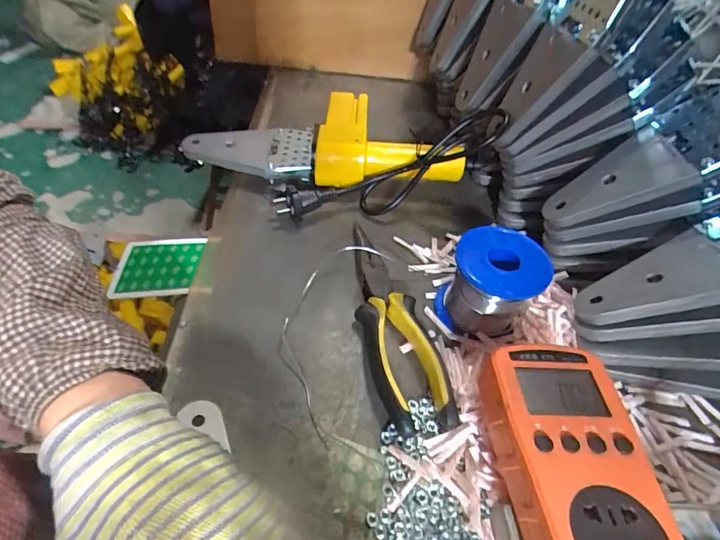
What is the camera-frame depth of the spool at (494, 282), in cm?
30.7
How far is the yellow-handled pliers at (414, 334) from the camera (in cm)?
31.0
